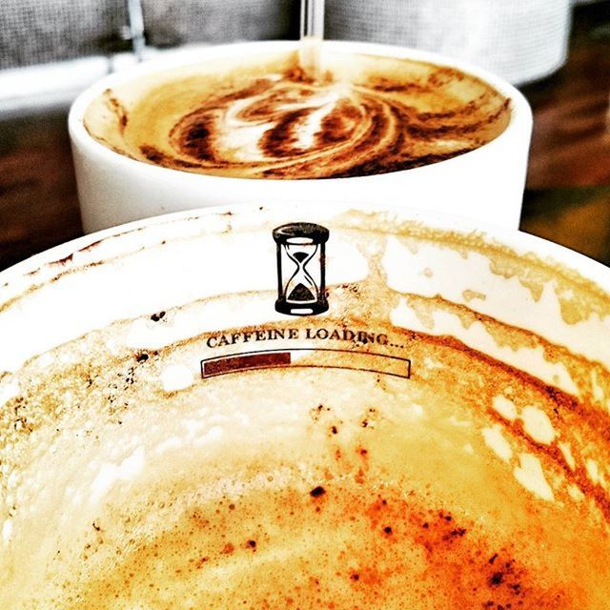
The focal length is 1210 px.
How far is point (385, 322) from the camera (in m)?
0.221
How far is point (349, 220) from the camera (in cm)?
21.2
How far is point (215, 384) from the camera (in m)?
0.226
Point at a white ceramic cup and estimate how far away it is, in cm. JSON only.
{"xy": [419, 186], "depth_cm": 22.8}
